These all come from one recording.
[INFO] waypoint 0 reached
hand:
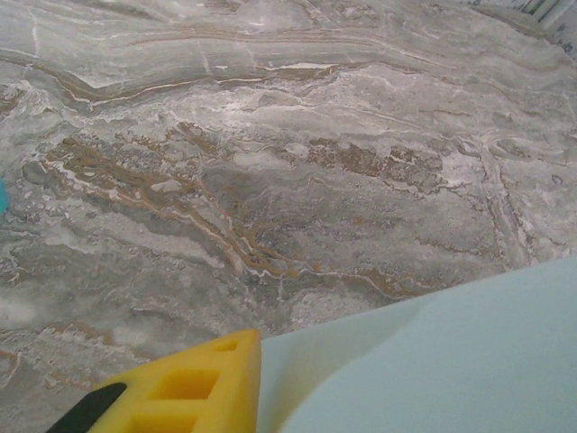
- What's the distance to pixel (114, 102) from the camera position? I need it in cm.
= 22.2
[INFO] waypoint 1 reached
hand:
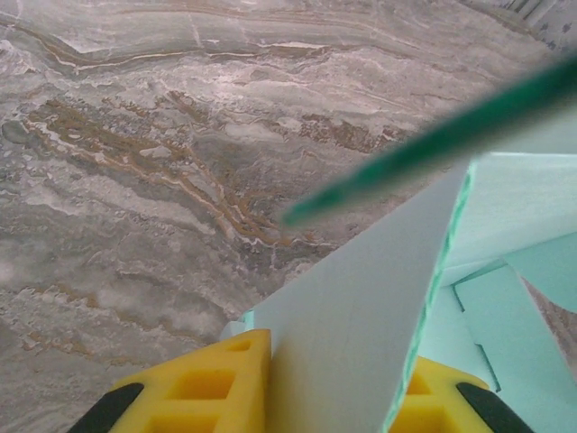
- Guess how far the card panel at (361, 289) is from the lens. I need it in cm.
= 6.3
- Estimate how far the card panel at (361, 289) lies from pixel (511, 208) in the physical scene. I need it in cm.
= 6.7
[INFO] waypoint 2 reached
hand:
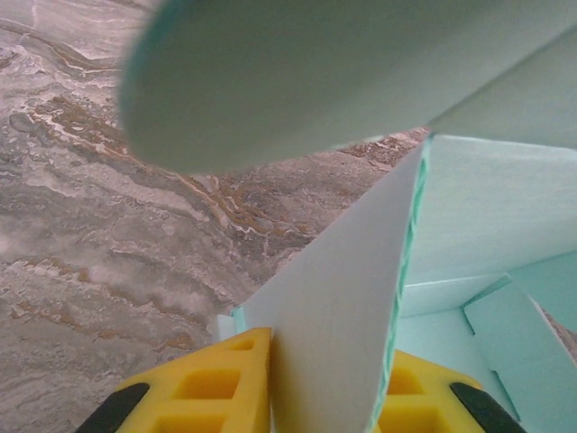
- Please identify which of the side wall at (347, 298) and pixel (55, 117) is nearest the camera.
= side wall at (347, 298)
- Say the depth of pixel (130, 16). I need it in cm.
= 27.1
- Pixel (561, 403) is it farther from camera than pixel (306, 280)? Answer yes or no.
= yes
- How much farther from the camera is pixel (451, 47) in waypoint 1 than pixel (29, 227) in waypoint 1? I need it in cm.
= 24.3
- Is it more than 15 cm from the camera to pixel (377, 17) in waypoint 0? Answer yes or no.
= yes
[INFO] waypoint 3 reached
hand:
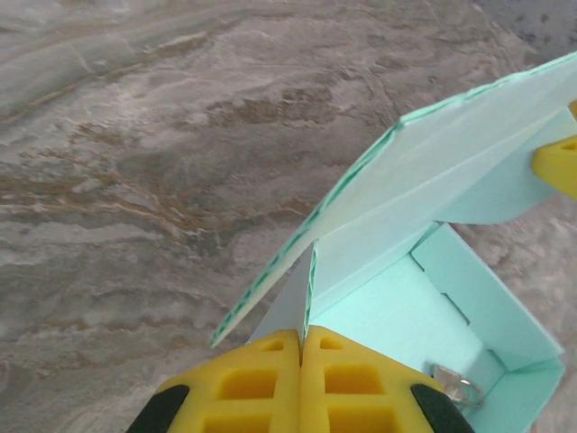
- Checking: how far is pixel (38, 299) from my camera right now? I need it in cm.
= 18.4
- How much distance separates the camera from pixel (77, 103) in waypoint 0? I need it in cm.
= 21.3
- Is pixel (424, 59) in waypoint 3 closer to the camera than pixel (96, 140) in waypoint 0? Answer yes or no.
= no
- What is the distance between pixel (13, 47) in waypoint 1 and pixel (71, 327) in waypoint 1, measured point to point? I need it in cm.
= 16.6
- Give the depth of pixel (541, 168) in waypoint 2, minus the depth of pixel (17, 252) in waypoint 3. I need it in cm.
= -11.7
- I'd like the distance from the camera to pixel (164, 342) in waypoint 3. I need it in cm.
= 19.0
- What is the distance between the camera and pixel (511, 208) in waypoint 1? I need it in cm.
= 10.2
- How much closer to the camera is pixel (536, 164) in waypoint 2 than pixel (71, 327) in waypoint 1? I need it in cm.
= 7.1
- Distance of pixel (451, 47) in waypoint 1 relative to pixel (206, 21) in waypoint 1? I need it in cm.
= 28.3
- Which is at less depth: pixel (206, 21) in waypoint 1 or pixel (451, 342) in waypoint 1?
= pixel (451, 342) in waypoint 1
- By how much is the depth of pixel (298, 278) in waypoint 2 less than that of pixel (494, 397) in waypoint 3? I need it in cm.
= 13.4
